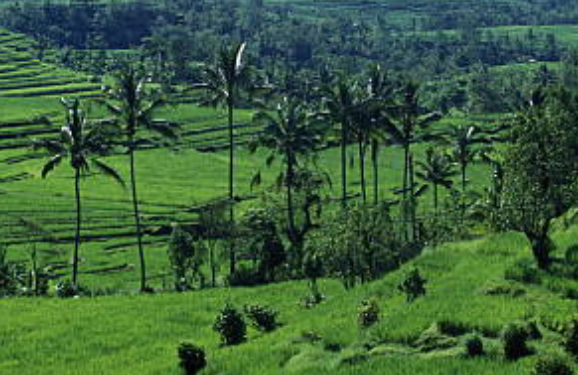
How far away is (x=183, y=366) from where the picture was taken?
3392 cm

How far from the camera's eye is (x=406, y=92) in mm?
64804

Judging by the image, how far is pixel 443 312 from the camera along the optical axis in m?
31.3

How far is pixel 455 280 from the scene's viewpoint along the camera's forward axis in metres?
38.4

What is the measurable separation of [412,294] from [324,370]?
8918 mm

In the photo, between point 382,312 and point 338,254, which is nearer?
point 382,312

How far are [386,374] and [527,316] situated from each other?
496cm

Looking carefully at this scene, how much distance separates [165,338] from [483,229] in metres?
29.9

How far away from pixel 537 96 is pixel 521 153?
32.0 meters

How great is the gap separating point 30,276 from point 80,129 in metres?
13.4

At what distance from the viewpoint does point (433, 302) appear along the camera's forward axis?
1319 inches

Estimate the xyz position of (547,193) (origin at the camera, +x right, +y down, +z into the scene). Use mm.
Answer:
(10166, 262, 35174)

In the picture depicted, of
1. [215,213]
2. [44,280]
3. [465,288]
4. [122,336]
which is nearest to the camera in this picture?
[465,288]

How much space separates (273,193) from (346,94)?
15527 millimetres

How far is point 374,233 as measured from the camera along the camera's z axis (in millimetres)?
57552

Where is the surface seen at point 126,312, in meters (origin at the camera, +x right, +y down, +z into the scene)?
(-8.57, 6.62, 50.40)

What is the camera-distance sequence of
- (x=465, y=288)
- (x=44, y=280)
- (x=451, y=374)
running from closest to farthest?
(x=451, y=374) → (x=465, y=288) → (x=44, y=280)

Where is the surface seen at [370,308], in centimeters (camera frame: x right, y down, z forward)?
(313, 462, 3498)

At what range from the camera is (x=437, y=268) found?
43796mm

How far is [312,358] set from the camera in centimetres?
3169

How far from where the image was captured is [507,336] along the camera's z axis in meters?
26.7

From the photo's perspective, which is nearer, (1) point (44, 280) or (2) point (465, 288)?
(2) point (465, 288)

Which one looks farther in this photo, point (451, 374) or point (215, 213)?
point (215, 213)
